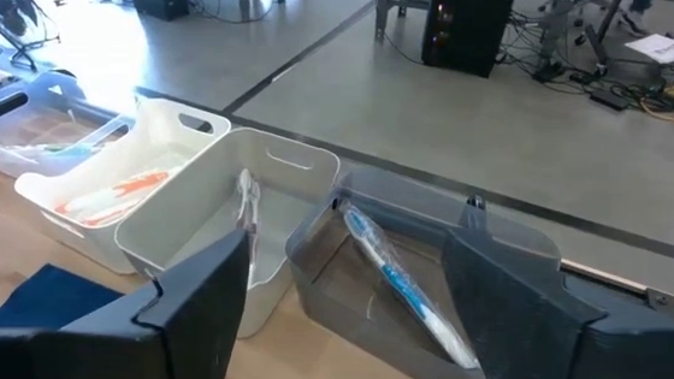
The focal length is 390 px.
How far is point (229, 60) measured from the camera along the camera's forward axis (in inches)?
104.07

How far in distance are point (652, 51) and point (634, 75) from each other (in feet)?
0.574

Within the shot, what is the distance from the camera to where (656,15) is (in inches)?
118.38

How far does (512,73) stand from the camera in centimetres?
263.7

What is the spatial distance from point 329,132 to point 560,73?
5.549 feet

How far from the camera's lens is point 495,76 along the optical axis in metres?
2.602

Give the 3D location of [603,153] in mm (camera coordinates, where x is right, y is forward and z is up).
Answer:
(1336, 2011, 182)

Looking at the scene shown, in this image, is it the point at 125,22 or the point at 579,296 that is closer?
the point at 579,296

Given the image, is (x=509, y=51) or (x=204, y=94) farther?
(x=509, y=51)

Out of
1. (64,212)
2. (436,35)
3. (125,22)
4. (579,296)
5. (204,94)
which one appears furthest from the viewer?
(125,22)

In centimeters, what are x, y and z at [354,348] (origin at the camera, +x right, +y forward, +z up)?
(1.5, 34.0, -13.6)

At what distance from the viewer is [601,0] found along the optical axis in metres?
2.673

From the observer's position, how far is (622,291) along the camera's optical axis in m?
0.372

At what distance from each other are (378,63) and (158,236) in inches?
99.59

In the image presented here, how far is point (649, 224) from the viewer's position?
5.413 ft

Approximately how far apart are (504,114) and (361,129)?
2.759ft

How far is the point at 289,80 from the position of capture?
2471mm

